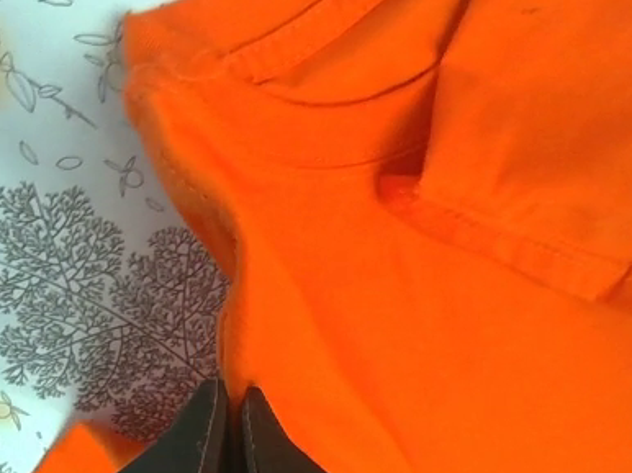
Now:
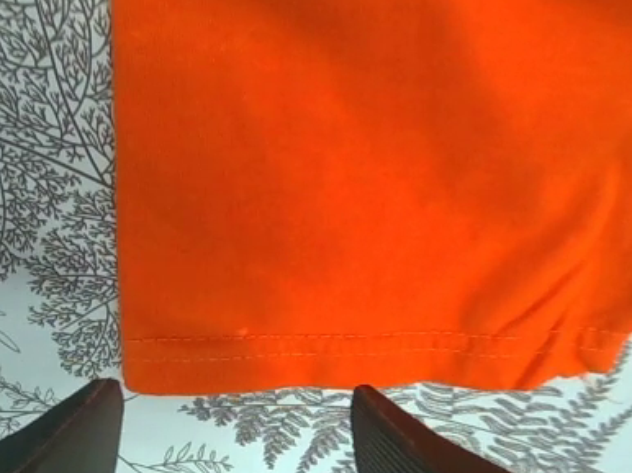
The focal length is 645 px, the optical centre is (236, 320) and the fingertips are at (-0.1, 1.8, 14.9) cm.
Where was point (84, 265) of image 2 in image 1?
[154, 411]
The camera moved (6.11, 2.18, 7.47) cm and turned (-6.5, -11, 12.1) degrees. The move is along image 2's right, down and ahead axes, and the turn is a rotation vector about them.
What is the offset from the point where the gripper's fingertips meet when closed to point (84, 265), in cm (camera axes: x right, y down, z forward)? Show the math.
Match in image 1: (154, 411)
Lens distortion: small
With the camera's turn undone = (154, 411) rotated by (6.5, 11, -12.1) degrees = (291, 339)
Shift in x = 291 − 84 = 207 px
Pixels from centre = 291 − 236 = 55 px
Depth = (focal length × move right − pixels from centre × move ahead) ÷ shift = (645 × 6.11 − 55 × 7.47) ÷ 207 = (3940.95 − 410.85) ÷ 207 = 3530.1 ÷ 207 = 17.1 cm
Right of the camera = (x − centre x) × depth ÷ focal length = (84 − 236) × 17.1 ÷ 645 = -4.0 cm
Down from the camera = (y − centre y) × depth ÷ focal length = (265 − 320) × 17.1 ÷ 645 = -1.5 cm
Offset = (right, down, depth) − fingertips = (-4.0, -1.5, 17.1) − (-0.1, 1.8, 14.9) = (-3.9, -3.3, 2.2) cm
Between the fingers? no
